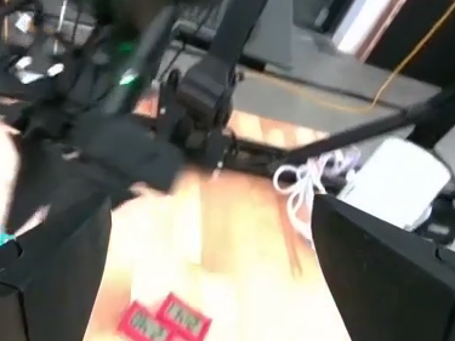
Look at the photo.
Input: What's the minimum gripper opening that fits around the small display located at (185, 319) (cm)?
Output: 3.5
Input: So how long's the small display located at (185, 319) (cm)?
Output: 6.2
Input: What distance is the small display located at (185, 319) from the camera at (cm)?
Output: 47.4
